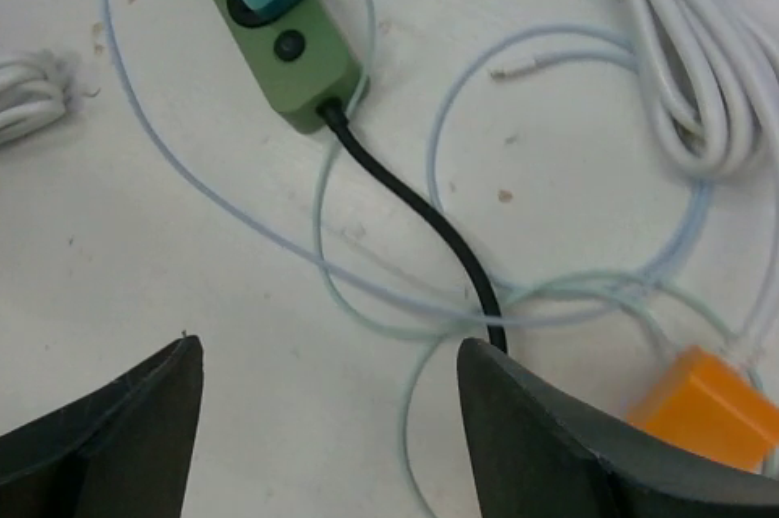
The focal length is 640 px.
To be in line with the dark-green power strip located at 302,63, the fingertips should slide 1.5 centimetres to the left.
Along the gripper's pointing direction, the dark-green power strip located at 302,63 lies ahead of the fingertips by 19.0 centimetres.
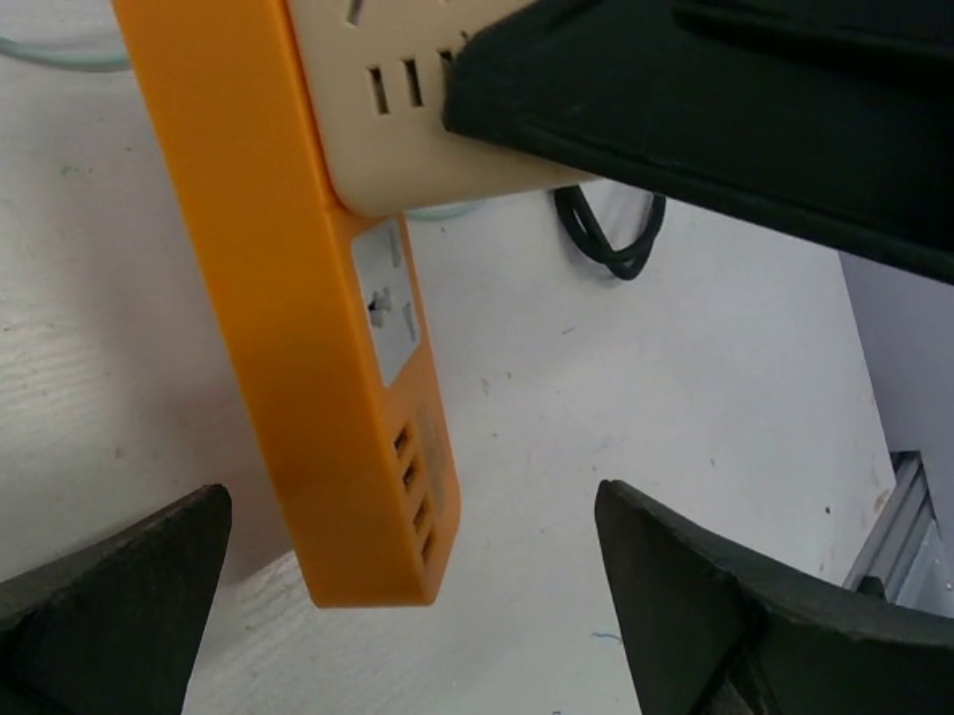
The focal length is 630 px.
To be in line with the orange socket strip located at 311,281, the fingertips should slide 1.8 centimetres to the left.
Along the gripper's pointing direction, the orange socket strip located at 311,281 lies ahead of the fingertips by 1.4 centimetres.
